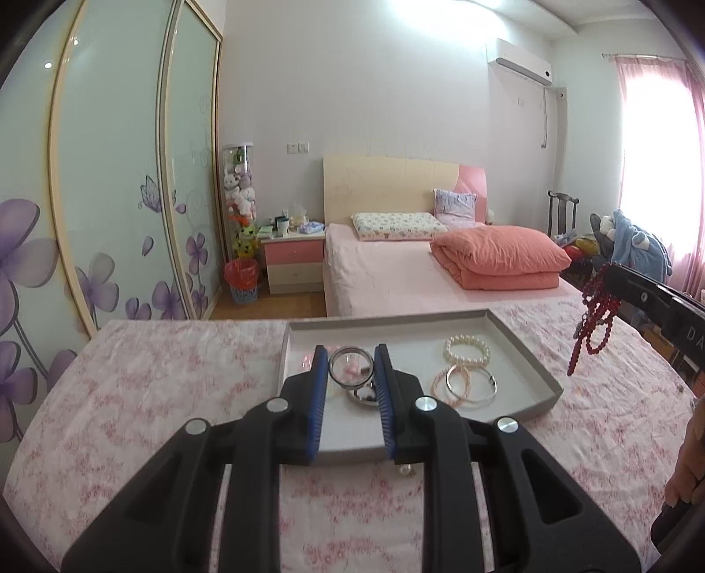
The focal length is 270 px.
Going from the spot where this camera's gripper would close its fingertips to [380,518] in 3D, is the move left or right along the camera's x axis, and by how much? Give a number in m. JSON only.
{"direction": "right", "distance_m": 0.024}

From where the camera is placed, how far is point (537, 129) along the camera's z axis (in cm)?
203.7

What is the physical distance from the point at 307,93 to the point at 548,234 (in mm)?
2512

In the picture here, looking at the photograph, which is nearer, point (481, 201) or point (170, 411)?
point (170, 411)

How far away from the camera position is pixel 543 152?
7.083 ft

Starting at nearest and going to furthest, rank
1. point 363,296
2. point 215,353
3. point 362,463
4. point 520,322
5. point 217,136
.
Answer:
point 362,463
point 215,353
point 520,322
point 363,296
point 217,136

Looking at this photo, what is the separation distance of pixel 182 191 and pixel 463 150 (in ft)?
7.521

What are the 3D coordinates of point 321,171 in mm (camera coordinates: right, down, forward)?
(-240, -946, 2051)

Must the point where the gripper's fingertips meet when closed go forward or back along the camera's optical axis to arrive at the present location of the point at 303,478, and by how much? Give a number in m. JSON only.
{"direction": "forward", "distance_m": 0.072}

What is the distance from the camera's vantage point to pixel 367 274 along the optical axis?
135.8cm

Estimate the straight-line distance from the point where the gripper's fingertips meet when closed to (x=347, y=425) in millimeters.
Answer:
171

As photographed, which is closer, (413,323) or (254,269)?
(413,323)

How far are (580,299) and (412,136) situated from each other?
1.990 metres

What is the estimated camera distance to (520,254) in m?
1.141

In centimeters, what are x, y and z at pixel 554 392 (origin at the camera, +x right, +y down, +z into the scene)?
(25.3, 13.0, 24.9)

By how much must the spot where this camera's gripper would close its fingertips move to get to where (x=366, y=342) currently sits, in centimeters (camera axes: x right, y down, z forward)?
(2.2, 4.4, 25.7)

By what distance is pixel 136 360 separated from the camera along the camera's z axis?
316mm

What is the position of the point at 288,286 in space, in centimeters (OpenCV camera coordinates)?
(-48.0, -0.9, 204.4)

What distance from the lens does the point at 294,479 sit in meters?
0.200

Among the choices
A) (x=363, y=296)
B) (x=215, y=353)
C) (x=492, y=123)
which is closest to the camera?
(x=215, y=353)

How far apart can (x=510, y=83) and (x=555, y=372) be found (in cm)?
297.3

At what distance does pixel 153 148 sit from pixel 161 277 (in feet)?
2.265

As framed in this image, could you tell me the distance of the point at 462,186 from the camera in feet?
7.098

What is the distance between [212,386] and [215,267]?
74.97 inches

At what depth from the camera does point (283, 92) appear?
1708mm

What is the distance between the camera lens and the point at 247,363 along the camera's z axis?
0.343 meters

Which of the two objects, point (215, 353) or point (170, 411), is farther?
point (215, 353)
